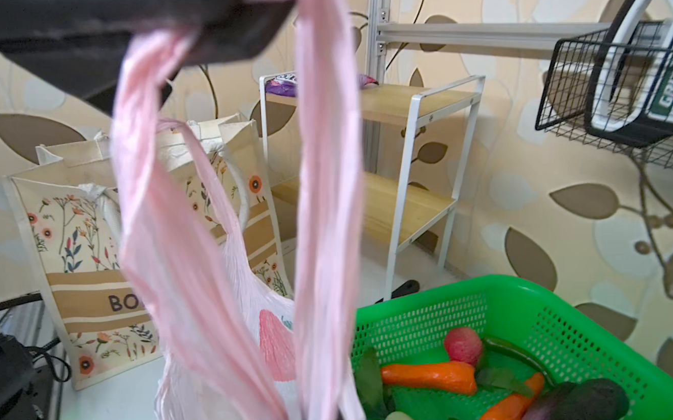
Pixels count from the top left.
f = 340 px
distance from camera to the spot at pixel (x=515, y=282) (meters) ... 0.55
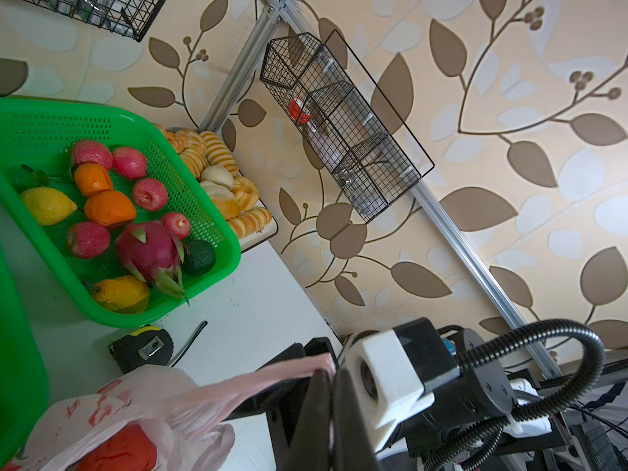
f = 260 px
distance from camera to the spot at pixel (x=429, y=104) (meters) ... 0.53
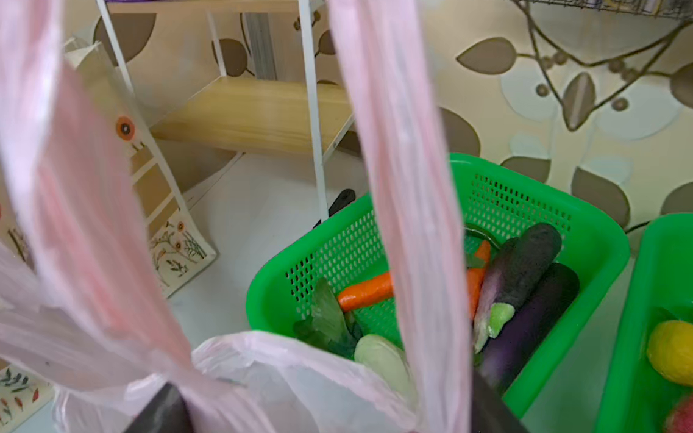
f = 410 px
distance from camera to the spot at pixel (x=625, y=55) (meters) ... 0.48
